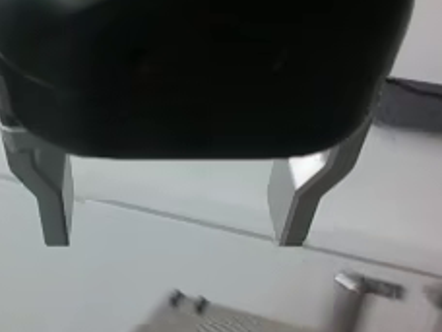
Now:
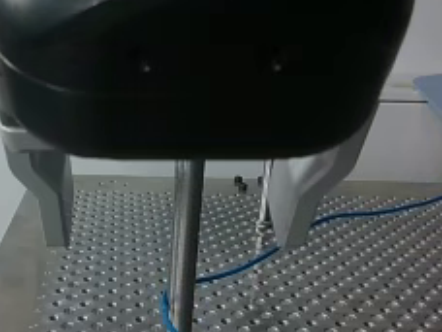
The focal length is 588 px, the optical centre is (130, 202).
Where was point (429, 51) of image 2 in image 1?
out of view
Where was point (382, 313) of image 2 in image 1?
out of view
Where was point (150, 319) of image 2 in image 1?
out of view
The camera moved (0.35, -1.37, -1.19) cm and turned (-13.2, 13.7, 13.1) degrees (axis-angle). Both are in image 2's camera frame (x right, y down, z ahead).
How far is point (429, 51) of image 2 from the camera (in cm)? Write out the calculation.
Same point in image 1: out of view, so can't triangulate
Depth by eye ≈ 135.3 cm
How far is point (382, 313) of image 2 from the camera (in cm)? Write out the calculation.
Same point in image 1: out of view, so can't triangulate
Depth by eye ≈ 42.9 cm
